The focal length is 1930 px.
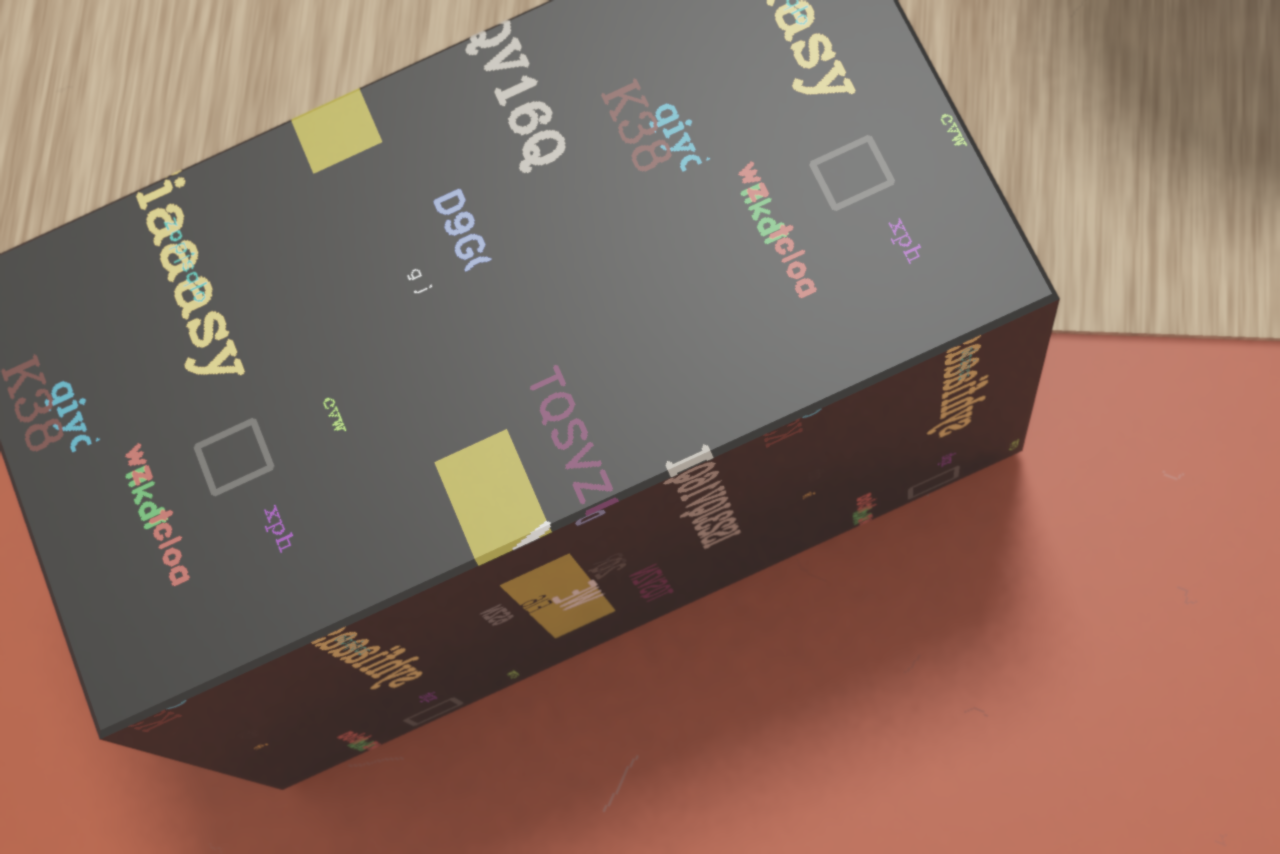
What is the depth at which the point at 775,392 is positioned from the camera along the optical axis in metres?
0.236

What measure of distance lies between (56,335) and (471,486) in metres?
0.060

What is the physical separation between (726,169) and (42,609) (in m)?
0.149

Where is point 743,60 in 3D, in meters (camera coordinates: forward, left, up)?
(0.248, -0.013, 0.047)

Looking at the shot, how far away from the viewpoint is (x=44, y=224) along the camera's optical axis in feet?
1.114

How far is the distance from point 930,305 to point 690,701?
94mm

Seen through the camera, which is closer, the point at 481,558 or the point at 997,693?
the point at 481,558

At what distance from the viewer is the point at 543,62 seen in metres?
0.252

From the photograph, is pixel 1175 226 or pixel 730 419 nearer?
pixel 730 419

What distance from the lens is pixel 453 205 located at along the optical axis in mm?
248

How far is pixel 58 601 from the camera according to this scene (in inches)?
9.47

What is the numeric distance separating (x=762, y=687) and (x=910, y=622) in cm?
2.5

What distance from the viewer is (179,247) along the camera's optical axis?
25.1 centimetres

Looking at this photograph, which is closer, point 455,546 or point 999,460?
point 455,546

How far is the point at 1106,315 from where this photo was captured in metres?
0.311

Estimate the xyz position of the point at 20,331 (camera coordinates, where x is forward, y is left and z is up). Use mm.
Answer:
(251, 81, 12)

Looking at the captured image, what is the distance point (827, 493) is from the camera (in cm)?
27.7
